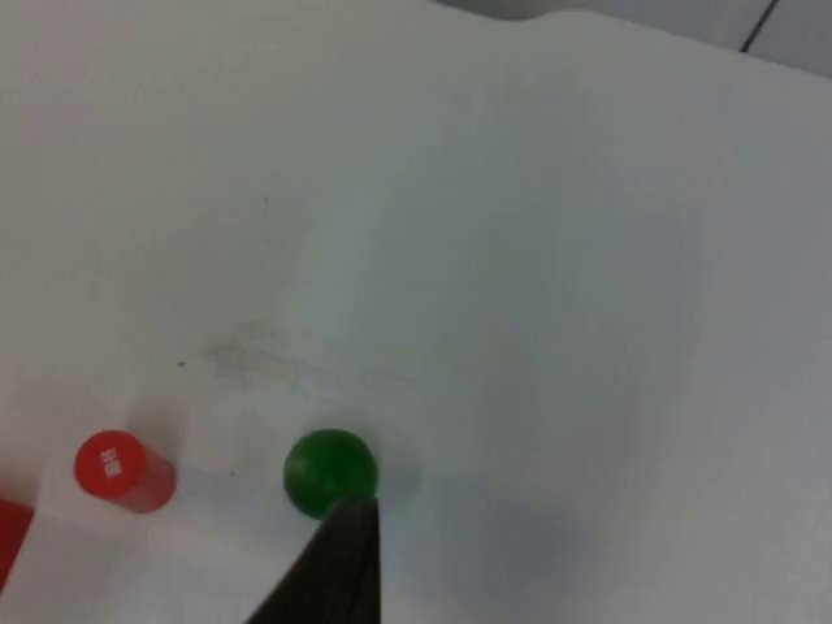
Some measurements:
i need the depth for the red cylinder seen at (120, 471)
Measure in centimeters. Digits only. 33.7
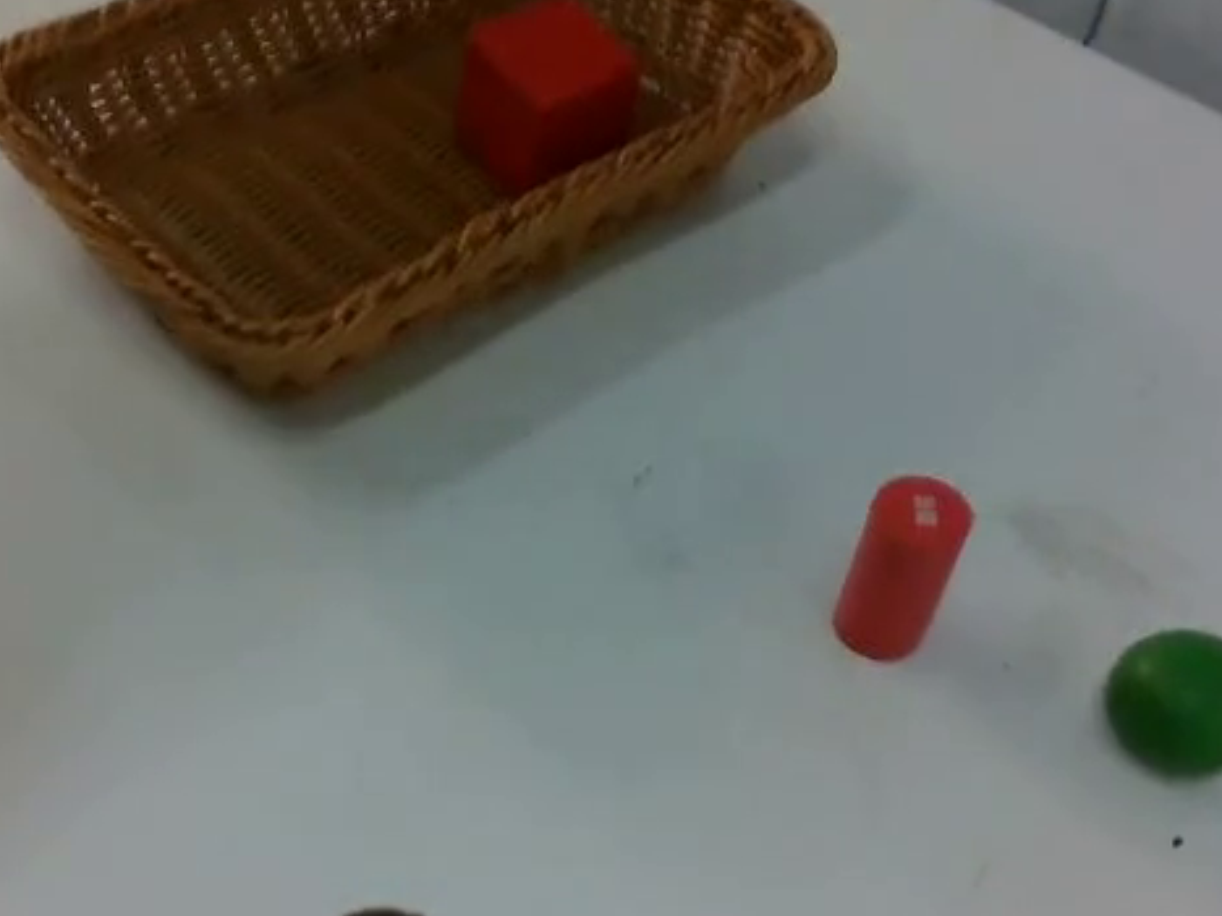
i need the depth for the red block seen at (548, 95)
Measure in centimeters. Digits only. 59.0
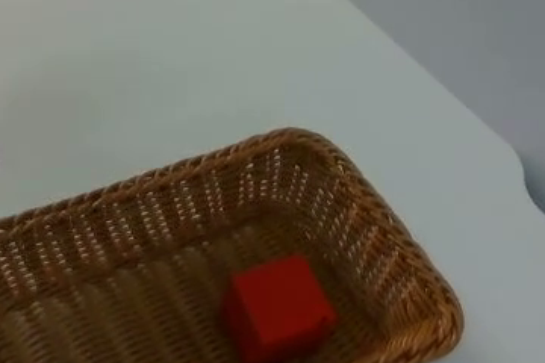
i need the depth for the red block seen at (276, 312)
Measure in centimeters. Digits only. 55.0
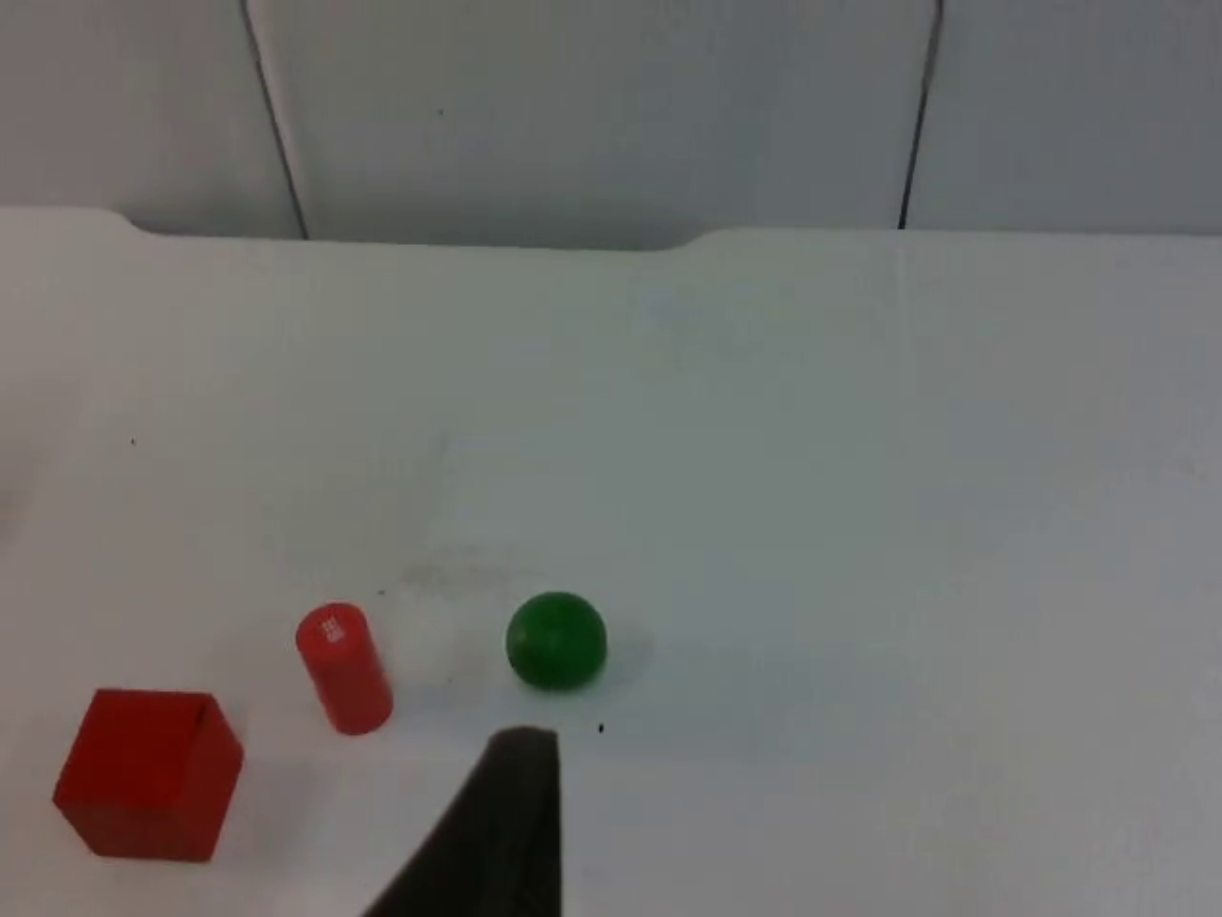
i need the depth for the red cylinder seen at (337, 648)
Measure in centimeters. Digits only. 46.6
